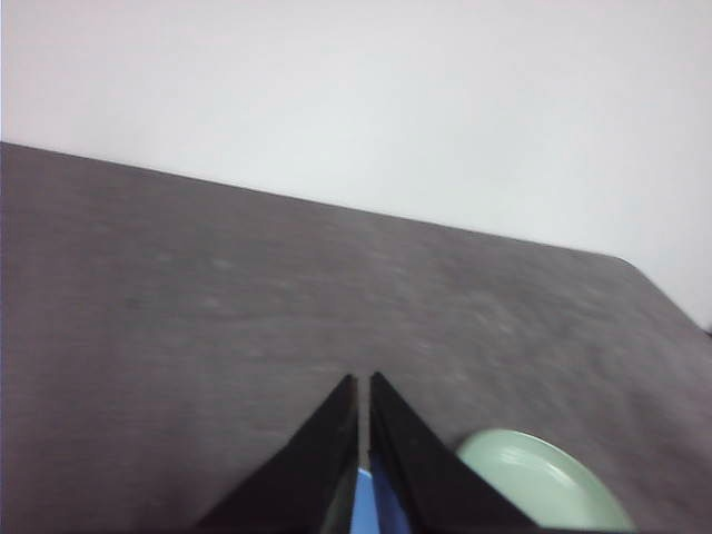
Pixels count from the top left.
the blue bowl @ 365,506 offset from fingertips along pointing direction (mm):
193
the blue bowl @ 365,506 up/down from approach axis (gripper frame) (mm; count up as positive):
-235
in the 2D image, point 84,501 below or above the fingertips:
below
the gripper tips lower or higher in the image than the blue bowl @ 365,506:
higher
